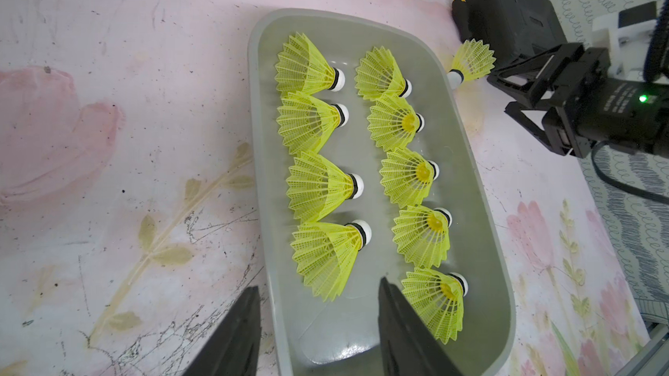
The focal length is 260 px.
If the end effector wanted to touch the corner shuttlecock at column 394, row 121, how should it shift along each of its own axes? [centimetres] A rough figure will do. It's 9 cm right, 3 cm down and 25 cm forward in the gripper's frame.
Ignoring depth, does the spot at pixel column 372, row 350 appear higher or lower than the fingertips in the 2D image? The spot at pixel column 372, row 350 is lower in the 2D image.
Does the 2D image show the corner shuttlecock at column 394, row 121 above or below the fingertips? The corner shuttlecock at column 394, row 121 appears above the fingertips in the 2D image.
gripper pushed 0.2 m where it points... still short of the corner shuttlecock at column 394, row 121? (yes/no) Yes.
